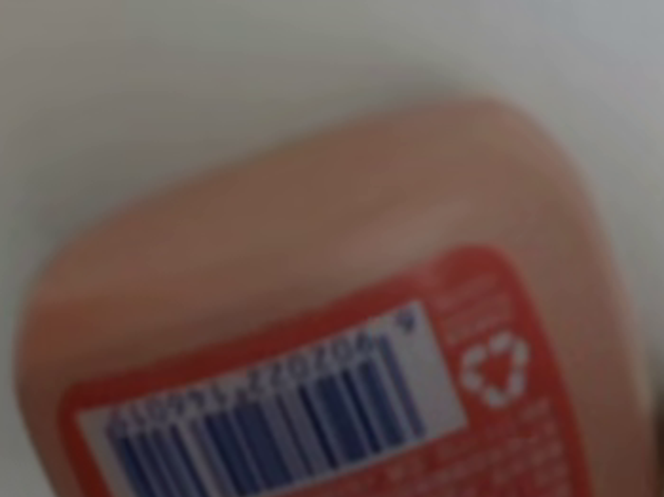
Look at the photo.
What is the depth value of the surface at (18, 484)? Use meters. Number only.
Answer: 0.139
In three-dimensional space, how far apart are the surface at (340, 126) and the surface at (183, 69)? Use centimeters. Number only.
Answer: 1.8
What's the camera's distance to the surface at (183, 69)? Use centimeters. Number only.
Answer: 12.1
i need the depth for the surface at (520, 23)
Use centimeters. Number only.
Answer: 12.0
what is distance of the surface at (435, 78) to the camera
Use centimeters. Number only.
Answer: 12.2
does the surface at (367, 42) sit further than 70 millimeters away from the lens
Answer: yep
